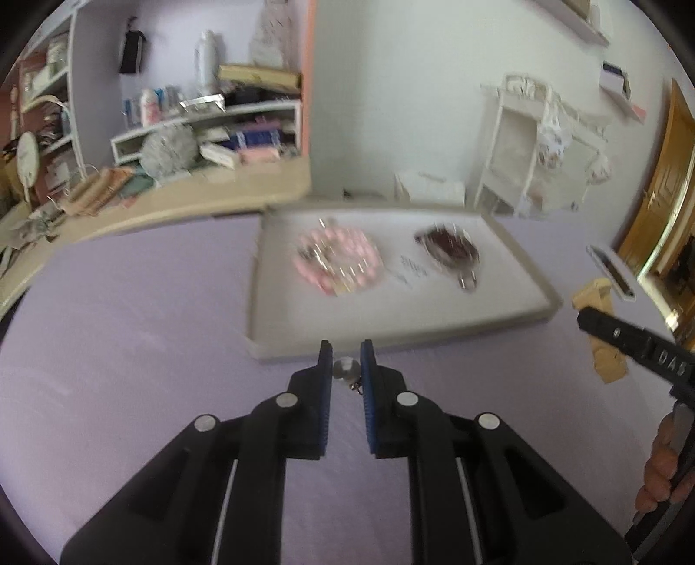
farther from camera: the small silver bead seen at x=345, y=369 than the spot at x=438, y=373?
No
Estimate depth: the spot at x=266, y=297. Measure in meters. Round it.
Approximately 0.22 meters
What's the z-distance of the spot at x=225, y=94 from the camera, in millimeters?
Approximately 411 millimeters
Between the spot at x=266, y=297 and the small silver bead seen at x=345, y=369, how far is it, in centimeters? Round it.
Approximately 13 centimeters
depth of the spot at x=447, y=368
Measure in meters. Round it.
Approximately 0.19 meters
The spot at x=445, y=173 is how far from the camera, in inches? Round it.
Approximately 33 inches
